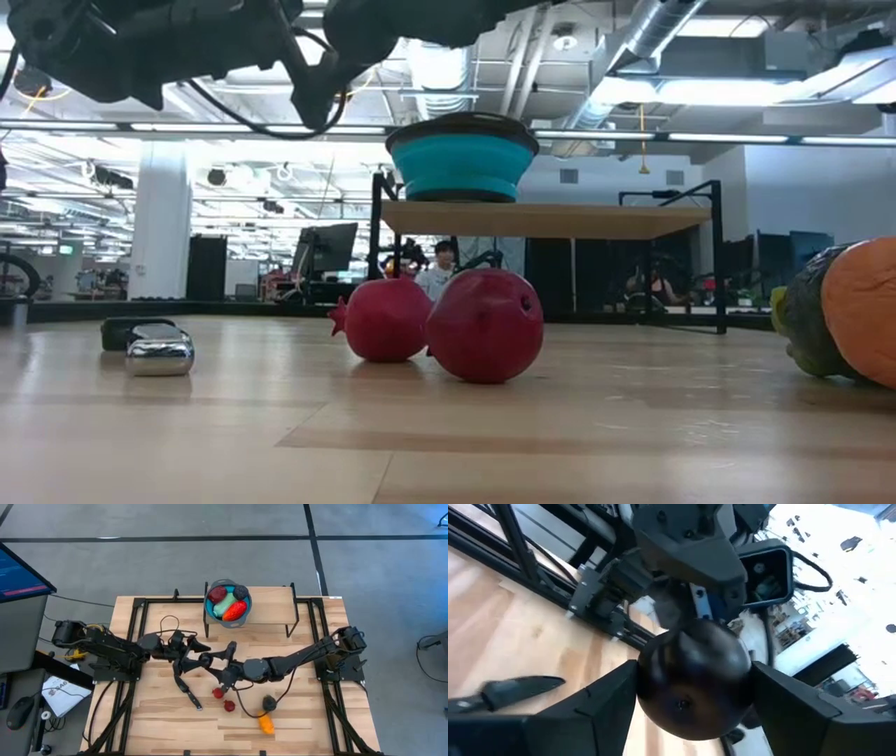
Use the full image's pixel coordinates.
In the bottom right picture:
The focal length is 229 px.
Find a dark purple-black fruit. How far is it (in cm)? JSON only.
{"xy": [692, 678], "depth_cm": 9.4}
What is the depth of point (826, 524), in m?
4.234
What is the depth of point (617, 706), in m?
0.079
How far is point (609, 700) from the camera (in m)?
0.070
